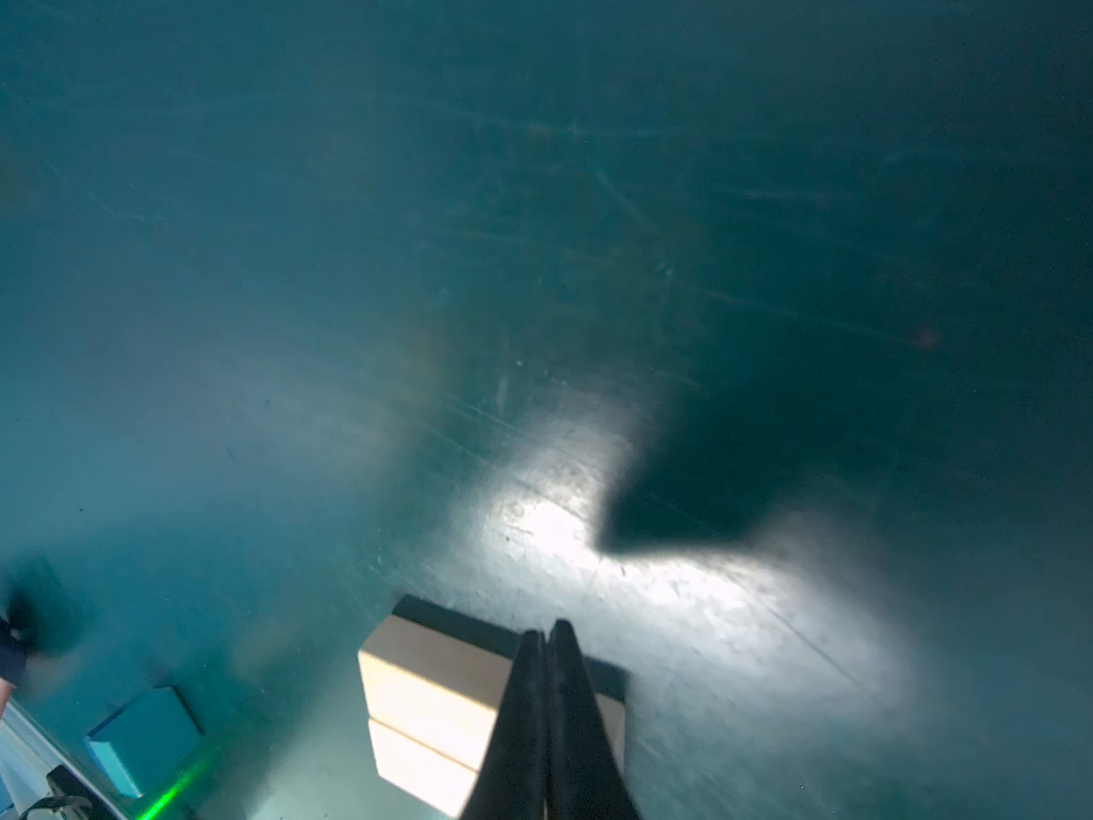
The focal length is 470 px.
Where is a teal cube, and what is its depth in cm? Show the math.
Location: (139, 743)
Endpoints: (123, 709), (167, 774)
Size in the image = √((167 - 123)² + (774 - 709)²) = 78 px
Actual size ≈ 3.7 cm
Depth = focal length × actual size / size in the image = 470 × 3.7 / 78 = 22.3 cm
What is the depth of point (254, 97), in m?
0.11
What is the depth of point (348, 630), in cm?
15.9
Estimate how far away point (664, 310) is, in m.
0.09
